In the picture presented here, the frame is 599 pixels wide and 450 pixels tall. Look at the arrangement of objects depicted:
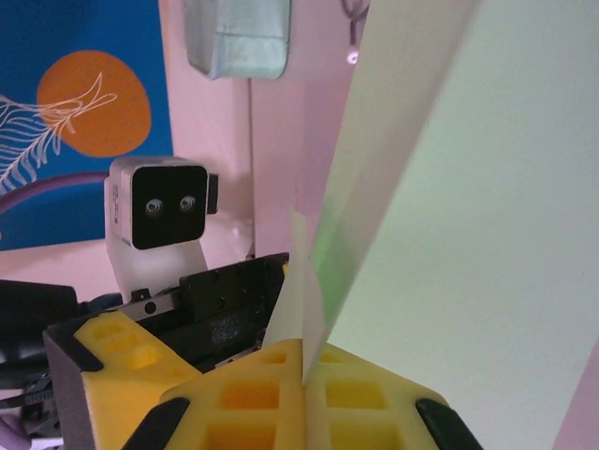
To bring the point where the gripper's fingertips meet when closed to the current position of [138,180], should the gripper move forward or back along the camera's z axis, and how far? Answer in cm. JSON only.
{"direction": "forward", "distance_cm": 7.1}

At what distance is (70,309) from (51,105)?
1.580 feet

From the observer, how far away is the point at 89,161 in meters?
0.601

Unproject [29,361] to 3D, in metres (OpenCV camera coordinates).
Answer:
(-0.142, 0.072, 0.193)

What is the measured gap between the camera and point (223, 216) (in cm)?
71.9

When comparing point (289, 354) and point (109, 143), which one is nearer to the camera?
point (289, 354)

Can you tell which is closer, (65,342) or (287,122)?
(65,342)

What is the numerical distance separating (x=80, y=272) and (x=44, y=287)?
0.487 m

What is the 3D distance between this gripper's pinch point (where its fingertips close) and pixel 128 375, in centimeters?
5.5

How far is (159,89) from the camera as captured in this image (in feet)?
1.984

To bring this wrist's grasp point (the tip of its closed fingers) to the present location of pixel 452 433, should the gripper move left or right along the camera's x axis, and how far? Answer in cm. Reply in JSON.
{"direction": "right", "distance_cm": 2.2}

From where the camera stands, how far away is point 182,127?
0.637 m

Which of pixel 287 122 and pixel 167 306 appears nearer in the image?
pixel 167 306

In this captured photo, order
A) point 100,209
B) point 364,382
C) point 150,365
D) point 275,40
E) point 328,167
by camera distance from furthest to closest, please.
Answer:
point 100,209
point 275,40
point 328,167
point 150,365
point 364,382

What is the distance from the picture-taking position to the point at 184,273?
20.4cm

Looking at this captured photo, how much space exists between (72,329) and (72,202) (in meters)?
0.560

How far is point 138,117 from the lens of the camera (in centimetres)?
60.7

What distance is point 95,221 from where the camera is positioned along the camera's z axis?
62.4 cm

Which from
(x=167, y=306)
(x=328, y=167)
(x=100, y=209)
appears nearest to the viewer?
(x=167, y=306)

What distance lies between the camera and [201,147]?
25.99 inches

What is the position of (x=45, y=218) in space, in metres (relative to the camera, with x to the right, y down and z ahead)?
(-0.411, -0.010, 0.593)

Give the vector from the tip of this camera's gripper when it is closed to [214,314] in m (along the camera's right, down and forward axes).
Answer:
(-0.046, 0.014, 0.102)

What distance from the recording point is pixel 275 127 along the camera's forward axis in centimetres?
52.0

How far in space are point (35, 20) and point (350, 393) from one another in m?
0.671

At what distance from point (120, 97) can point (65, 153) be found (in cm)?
12.5

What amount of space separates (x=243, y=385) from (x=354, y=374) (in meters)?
0.022

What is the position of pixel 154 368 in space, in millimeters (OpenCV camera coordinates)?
(-44, 44, 113)
